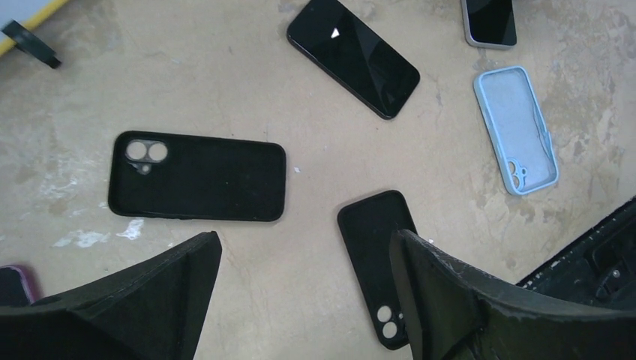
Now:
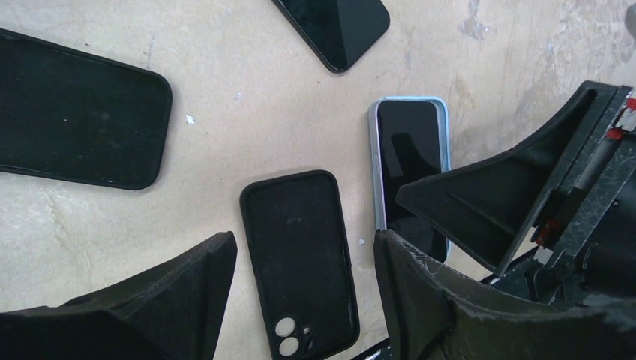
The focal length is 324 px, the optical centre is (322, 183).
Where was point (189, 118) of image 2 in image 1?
[296, 168]
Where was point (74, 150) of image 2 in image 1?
[233, 200]
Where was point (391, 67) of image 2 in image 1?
[428, 107]
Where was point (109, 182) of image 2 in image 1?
[254, 218]
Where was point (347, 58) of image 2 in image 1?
[394, 108]
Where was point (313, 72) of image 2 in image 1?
[372, 122]
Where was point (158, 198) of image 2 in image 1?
[284, 225]
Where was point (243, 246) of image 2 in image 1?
[344, 253]
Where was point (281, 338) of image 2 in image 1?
[383, 323]
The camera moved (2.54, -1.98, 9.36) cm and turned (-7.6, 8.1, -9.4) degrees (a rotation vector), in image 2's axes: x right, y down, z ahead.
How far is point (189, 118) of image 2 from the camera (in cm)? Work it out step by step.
Same point in image 1: (296, 168)
Lens distortion: small
Without the rotation = (296, 168) rotated by (7.6, -8.1, 9.4) degrees = (255, 116)
Parallax in x = 255 - 189 = 66 px
Pixels from centre = 255 - 322 = -67 px
Depth = (focal length * move right - pixels from centre * move ahead) / parallax = (324 * 2.54 - (-67) * 9.36) / 66 = (822.96 - (-627.12)) / 66 = 1450.08 / 66 = 22.0 cm
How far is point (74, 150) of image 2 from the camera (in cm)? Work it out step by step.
Same point in image 1: (233, 200)
Lens distortion: small
Without the rotation = (233, 200) rotated by (7.6, -8.1, 9.4) degrees = (183, 137)
Parallax in x = 183 - 74 = 109 px
Pixels from centre = 183 - 322 = -139 px
Depth = (focal length * move right - pixels from centre * move ahead) / parallax = (324 * 2.54 - (-139) * 9.36) / 109 = (822.96 - (-1301.04)) / 109 = 2124 / 109 = 19.5 cm
